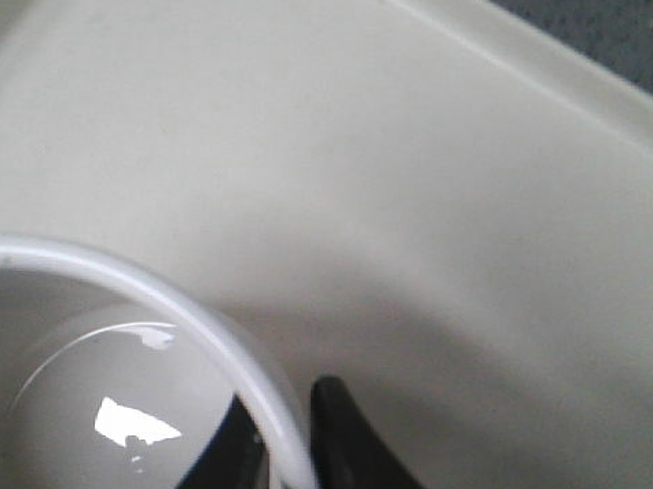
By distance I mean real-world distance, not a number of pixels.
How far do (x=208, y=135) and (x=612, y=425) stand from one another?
0.477 feet

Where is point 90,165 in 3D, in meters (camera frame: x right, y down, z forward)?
(-0.076, -0.026, 0.215)

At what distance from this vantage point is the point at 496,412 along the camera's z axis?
19.4cm

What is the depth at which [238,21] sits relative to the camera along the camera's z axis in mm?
223

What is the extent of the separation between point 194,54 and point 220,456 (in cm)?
16.4

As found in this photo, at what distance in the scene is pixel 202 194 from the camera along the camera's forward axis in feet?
0.693

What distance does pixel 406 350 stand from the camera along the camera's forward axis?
0.199 metres

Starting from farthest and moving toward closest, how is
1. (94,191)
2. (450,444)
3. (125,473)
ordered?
(94,191) > (450,444) > (125,473)

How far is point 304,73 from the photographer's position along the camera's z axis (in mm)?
218

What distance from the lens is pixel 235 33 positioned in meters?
0.222

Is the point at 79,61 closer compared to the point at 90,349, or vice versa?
the point at 90,349

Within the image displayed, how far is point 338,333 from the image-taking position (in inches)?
7.91

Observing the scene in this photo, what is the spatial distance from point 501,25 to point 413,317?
0.093 m

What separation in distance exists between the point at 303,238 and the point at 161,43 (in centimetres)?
8.2

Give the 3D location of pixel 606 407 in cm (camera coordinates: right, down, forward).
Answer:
(7.7, 4.5, 19.3)

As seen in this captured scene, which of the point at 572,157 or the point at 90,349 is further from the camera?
the point at 572,157

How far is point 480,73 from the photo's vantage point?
0.214 meters

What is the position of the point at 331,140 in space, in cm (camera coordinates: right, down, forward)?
(0.2, -3.3, 21.3)

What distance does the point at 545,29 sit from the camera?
0.716 feet

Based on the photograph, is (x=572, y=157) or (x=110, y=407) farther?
(x=572, y=157)

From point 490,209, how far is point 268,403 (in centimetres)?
12.7

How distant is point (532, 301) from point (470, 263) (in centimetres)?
2.0

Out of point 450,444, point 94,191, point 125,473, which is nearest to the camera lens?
point 125,473
